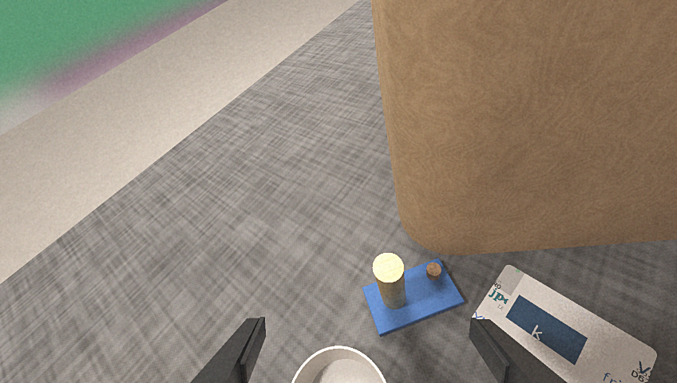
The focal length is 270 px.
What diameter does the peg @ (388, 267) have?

1.8 centimeters

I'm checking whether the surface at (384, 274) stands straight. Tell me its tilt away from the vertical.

90°

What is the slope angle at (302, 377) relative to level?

84°

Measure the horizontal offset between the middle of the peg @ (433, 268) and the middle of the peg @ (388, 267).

3.5 centimeters

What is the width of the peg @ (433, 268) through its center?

1.0 centimeters

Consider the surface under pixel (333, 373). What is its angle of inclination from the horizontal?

0°

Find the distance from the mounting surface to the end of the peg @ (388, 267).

6.1 centimeters

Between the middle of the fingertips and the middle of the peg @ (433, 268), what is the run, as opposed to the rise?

6.7 centimeters

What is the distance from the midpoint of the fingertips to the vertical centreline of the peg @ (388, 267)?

3.9 centimeters

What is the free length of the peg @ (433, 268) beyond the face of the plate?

1.1 centimeters

